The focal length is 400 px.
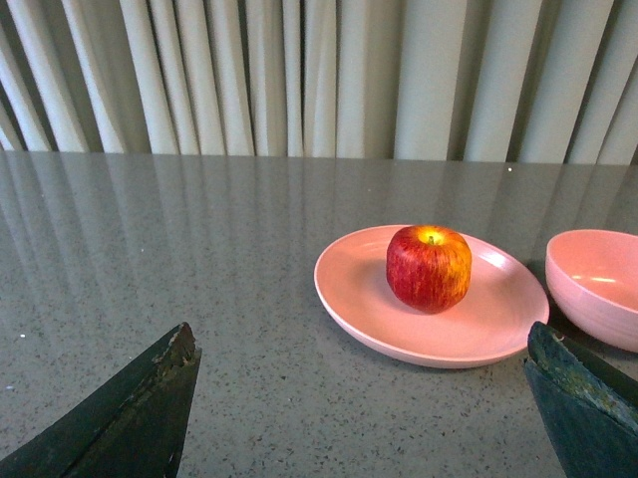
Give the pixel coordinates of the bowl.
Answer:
(597, 284)

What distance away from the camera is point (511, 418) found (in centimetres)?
25.3

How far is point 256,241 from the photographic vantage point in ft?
1.474

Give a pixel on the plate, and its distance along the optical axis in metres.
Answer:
[359,300], 0.350 metres

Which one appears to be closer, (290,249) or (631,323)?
(631,323)

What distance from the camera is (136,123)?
719 mm

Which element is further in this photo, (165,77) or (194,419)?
(165,77)

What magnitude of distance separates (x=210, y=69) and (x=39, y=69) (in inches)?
11.12

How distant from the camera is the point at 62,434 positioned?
6.4cm

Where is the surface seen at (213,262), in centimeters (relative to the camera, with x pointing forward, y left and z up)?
(40.9, 10.8, -1.8)

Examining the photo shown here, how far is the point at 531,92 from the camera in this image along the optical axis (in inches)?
26.56

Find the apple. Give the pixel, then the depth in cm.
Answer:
[429,267], 30.4 cm

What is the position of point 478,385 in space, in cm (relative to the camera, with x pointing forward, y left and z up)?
(27.5, -11.1, -9.8)

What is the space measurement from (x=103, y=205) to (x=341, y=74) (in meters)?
0.411

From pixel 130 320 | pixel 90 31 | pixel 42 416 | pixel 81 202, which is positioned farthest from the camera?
pixel 90 31

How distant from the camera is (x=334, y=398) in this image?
0.263 m

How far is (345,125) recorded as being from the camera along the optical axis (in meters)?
0.688

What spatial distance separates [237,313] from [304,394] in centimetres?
10.3

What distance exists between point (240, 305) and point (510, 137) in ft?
2.000

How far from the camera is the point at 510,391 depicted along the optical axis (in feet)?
0.888
